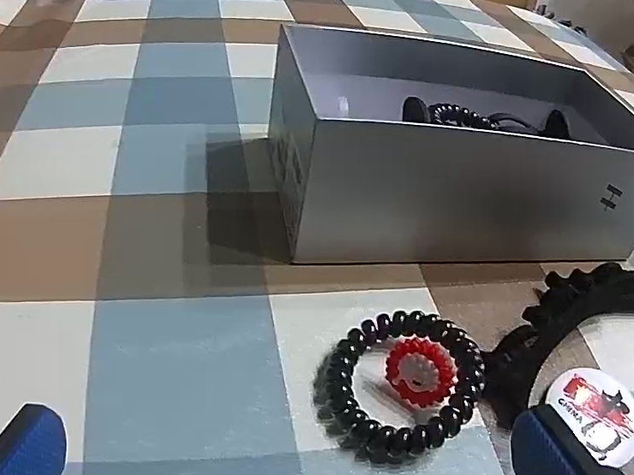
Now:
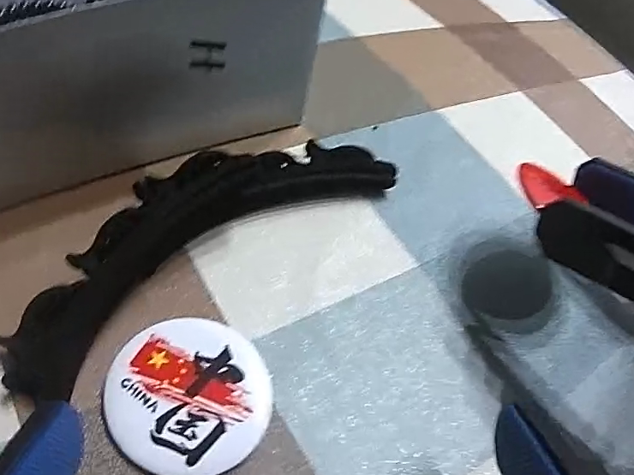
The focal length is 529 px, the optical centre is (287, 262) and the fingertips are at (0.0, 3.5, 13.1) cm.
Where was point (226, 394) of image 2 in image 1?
[620, 419]
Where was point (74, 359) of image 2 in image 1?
[531, 380]
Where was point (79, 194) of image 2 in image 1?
[489, 269]
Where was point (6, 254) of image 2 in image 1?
[453, 295]
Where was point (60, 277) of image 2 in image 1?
[520, 323]
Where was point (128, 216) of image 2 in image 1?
[566, 293]
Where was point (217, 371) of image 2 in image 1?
[615, 405]
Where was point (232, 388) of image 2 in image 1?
[623, 417]
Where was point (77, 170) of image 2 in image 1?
[491, 251]
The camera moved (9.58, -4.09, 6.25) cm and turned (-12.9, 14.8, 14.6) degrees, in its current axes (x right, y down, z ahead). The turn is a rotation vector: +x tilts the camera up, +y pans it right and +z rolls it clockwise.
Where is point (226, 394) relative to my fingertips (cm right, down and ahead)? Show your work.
Match in image 1: (620, 419)
Lens distortion: too large to triangulate
Depth by eye ~ 12.6 cm
Right of the camera = (x - centre x) * depth / focal length = (226 - 287) * 12.6 / 529 = -1.5 cm
Down from the camera = (y - centre y) * depth / focal length = (394 - 262) * 12.6 / 529 = 3.1 cm
From the fingertips = (right, down, depth) - fingertips = (-1.5, 3.1, 12.6) - (0.0, 3.5, 13.1) = (-1.5, -0.4, -0.5) cm
Between the fingers? yes
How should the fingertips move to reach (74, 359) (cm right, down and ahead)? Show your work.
Match in image 1: (531, 380)
Lens distortion: too large to triangulate
Depth by eye ~ 12.5 cm
Right of the camera ~ -5.4 cm
Down from the camera ~ 2.5 cm
From the fingertips = (right, down, depth) - fingertips = (-5.4, 2.5, 12.5) - (0.0, 3.5, 13.1) = (-5.4, -1.0, -0.6) cm
Between the fingers? no
